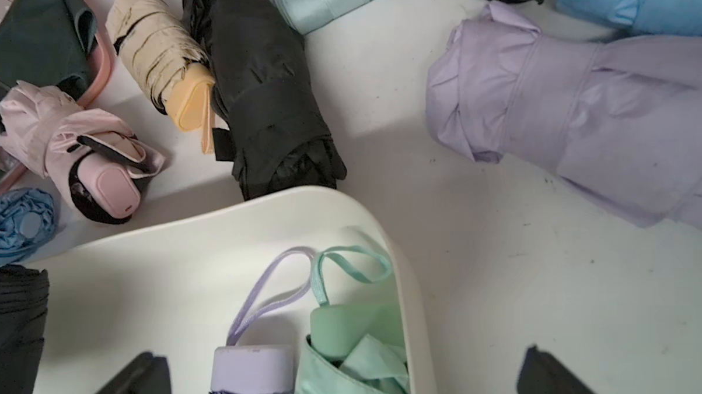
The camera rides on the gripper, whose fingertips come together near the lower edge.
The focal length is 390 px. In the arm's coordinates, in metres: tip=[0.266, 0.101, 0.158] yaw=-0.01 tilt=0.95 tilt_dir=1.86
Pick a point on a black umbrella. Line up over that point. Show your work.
Black umbrella: pixel (281, 150)
Where the gripper would land: (409, 360)
Offset right in the picture ≈ -0.077 m
Offset up in the picture ≈ 0.105 m
Picture right, in the arm's axes = (cos(yaw), sin(yaw)) = (cos(-0.01), sin(-0.01)) = (1.000, -0.010)
Picture up, in the arm's axes = (-sin(yaw), cos(yaw)) = (0.010, 1.000)
Move = offset right · picture right + offset up · picture up = -0.077 · (1.000, -0.010) + 0.105 · (0.010, 1.000) = (-0.076, 0.106) m
New position = tip + move = (0.266, 0.101) + (-0.076, 0.106) = (0.190, 0.207) m
Length of the move = √((-0.076)² + 0.106²) = 0.130 m
Already lined up (within 0.02 m)? 0.130 ≥ 0.02, so no
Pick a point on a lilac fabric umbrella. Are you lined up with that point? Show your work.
Lilac fabric umbrella: pixel (694, 130)
Where the gripper would land: (409, 360)
Offset right in the picture ≈ 0.121 m
Offset up in the picture ≈ 0.080 m
Picture right, in the arm's axes = (cos(yaw), sin(yaw)) = (cos(-0.01), sin(-0.01)) = (1.000, -0.010)
Picture up, in the arm's axes = (-sin(yaw), cos(yaw)) = (0.010, 1.000)
Move = offset right · picture right + offset up · picture up = 0.121 · (1.000, -0.010) + 0.080 · (0.010, 1.000) = (0.122, 0.079) m
New position = tip + move = (0.266, 0.101) + (0.122, 0.079) = (0.388, 0.180) m
Length of the move = √(0.122² + 0.079²) = 0.145 m
Lined up (within 0.02 m)? 0.145 ≥ 0.02, so no
